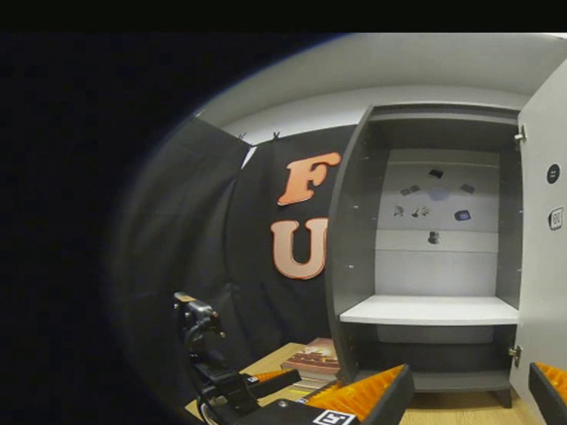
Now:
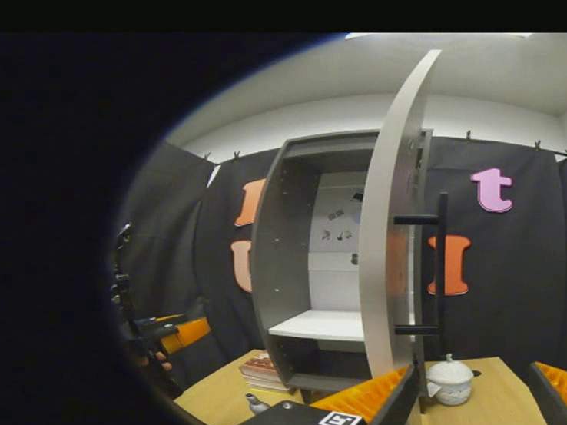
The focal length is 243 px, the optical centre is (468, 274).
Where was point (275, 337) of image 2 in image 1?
[345, 324]
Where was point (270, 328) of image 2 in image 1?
[341, 314]
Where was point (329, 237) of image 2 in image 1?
[402, 213]
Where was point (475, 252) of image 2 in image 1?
hidden
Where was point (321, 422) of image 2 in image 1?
on the gripper
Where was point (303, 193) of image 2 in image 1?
[376, 164]
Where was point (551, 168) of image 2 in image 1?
out of view
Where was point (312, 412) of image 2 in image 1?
on the gripper
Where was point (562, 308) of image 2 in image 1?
out of view
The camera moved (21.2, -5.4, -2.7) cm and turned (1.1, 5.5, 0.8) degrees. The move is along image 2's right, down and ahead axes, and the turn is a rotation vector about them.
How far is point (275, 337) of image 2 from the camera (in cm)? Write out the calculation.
Same point in image 1: (345, 324)
Lens distortion: too large to triangulate
Depth ~ 50.5 cm
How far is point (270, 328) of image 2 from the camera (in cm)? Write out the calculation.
Same point in image 1: (341, 314)
Lens distortion: too large to triangulate
Depth ~ 48.1 cm
